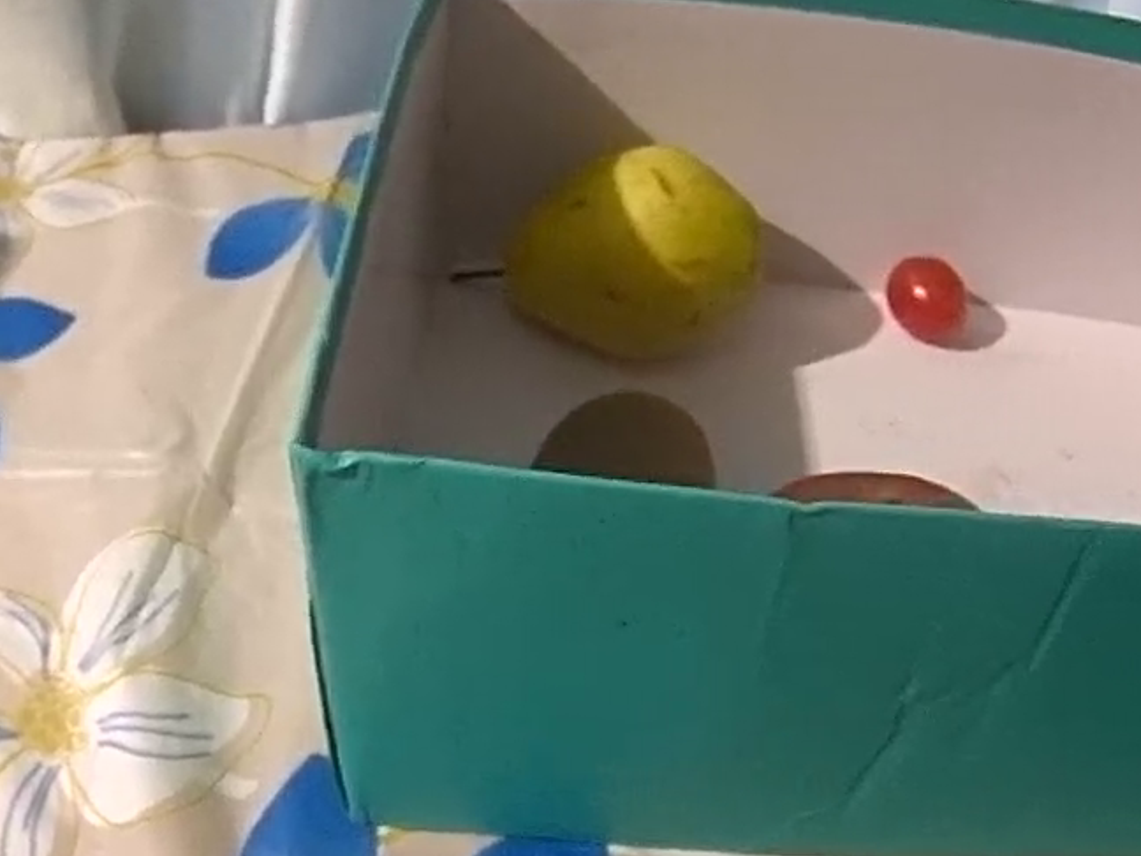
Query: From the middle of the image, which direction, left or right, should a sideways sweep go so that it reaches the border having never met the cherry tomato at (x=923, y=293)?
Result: Left
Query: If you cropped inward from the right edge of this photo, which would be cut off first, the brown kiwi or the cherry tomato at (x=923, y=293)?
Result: The cherry tomato
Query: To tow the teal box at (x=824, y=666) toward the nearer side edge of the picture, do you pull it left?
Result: No
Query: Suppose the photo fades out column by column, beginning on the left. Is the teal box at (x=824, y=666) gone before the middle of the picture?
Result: No
